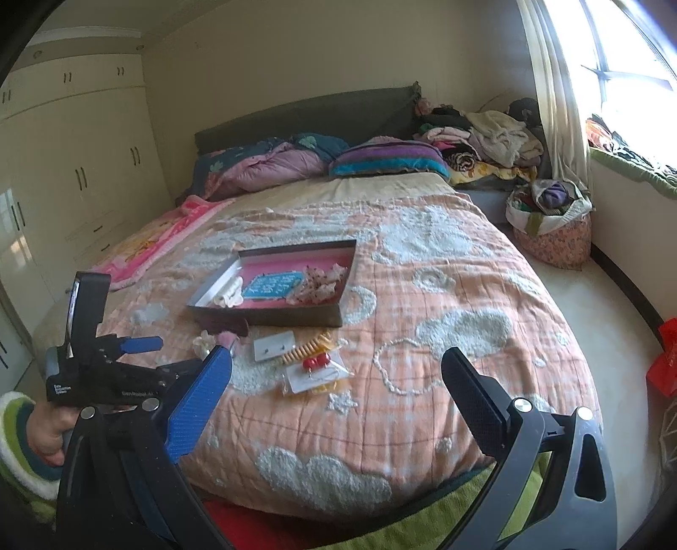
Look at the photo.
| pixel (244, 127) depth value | 2.04 m |
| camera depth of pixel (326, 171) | 1.48 m |
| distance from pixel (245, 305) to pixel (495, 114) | 2.09 m |
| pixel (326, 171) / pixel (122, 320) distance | 1.33 m |
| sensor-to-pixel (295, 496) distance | 0.22 m |
